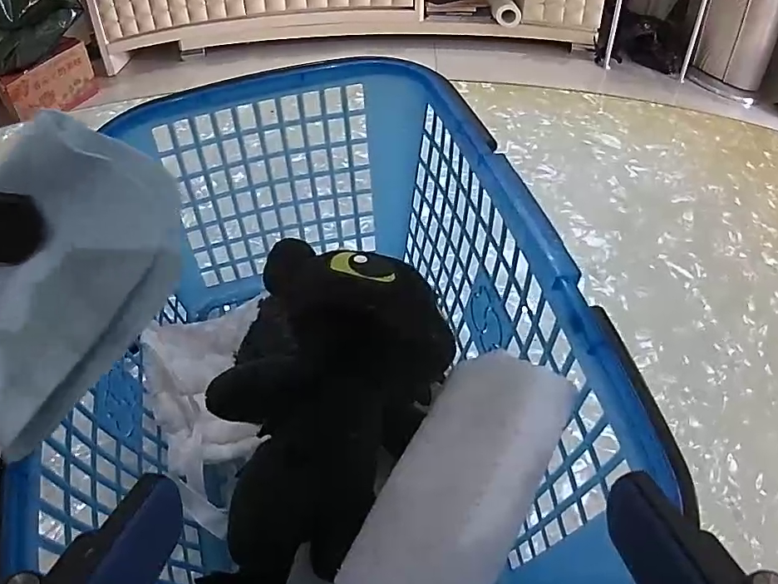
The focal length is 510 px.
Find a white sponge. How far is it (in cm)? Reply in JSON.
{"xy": [427, 556], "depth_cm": 12.2}
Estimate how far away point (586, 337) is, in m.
0.135
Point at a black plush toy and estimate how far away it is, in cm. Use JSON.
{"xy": [349, 342], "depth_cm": 17.3}
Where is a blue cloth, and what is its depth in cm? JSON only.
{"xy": [30, 334], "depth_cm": 11.0}
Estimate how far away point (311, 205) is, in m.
0.280
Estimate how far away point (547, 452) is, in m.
0.134
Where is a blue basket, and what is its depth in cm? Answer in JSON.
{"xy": [367, 154], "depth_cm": 25.8}
